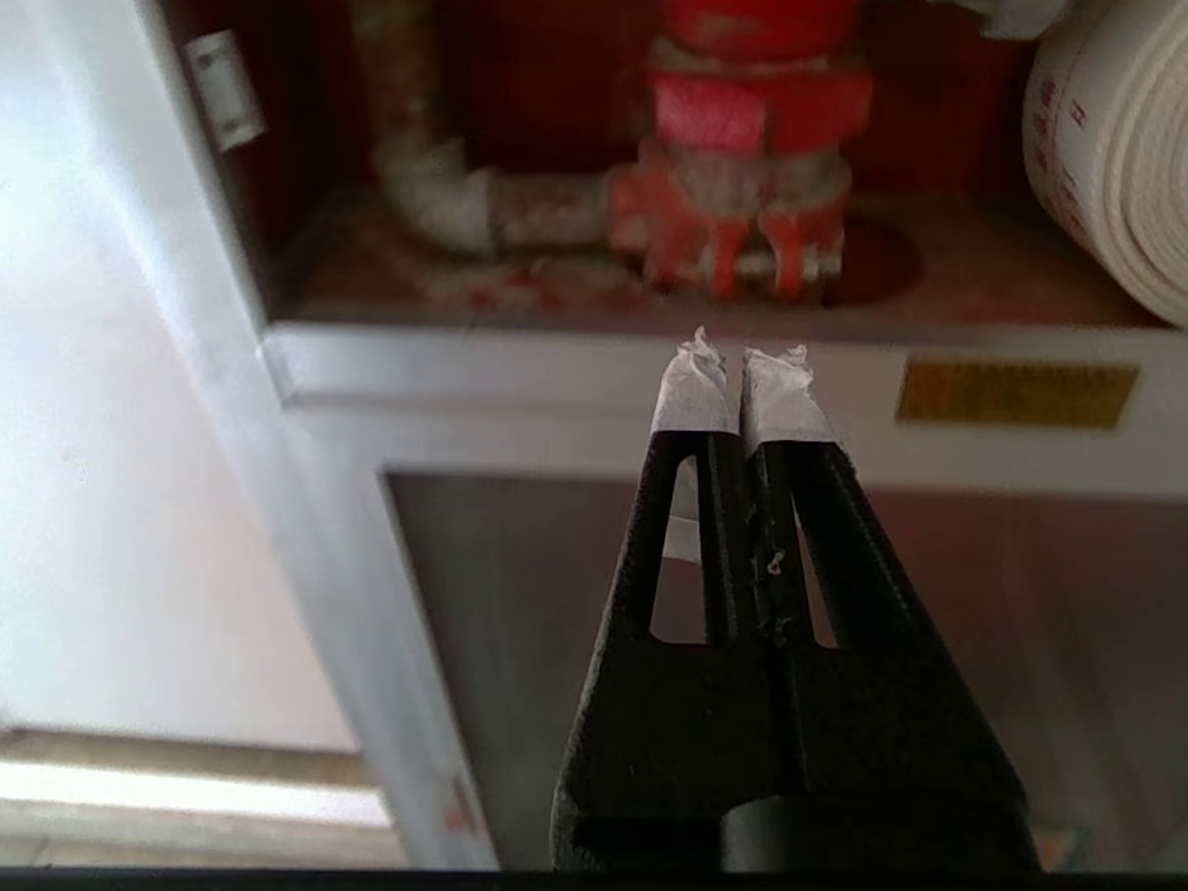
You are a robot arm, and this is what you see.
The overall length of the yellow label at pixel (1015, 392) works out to 0.093 m.
